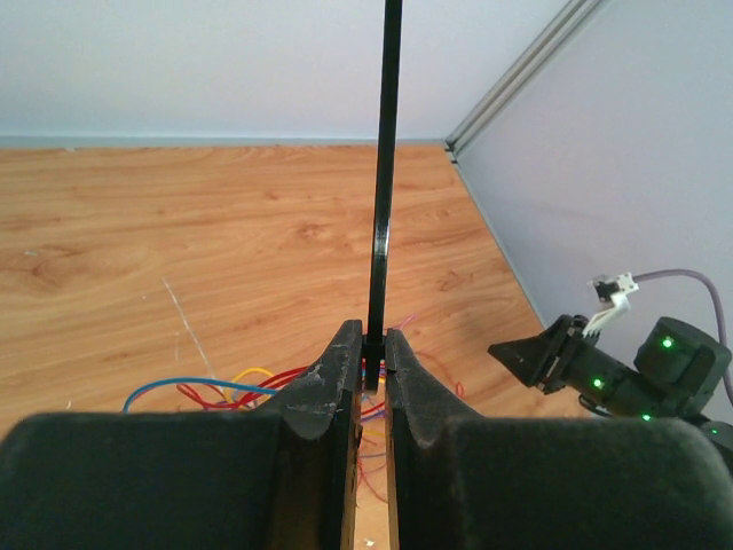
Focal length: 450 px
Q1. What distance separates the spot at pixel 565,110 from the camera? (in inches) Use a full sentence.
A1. The camera's distance to the spot at pixel 565,110 comes out to 29.7 inches.

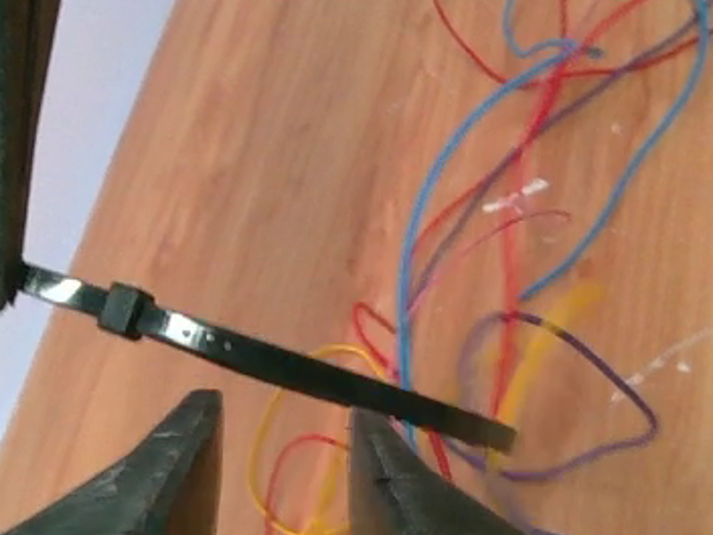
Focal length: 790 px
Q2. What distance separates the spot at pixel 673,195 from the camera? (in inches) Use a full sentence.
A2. The camera's distance to the spot at pixel 673,195 comes out to 9.8 inches.

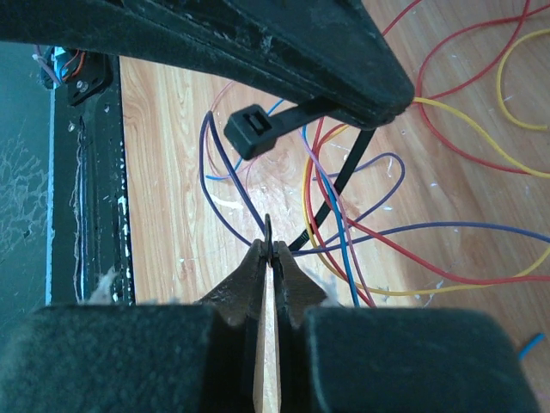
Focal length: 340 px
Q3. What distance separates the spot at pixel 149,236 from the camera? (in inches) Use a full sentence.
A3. The camera's distance to the spot at pixel 149,236 comes out to 11.9 inches.

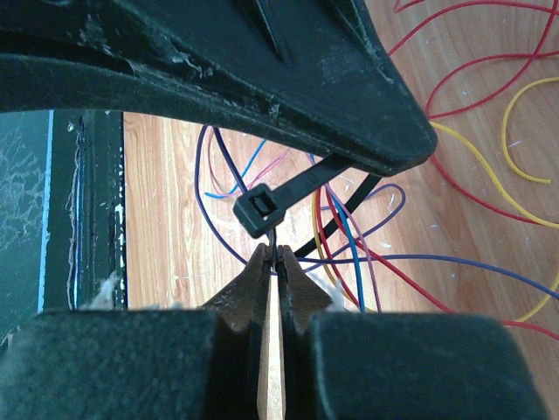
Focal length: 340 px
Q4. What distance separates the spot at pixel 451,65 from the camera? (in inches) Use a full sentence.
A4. The camera's distance to the spot at pixel 451,65 comes out to 8.5 inches.

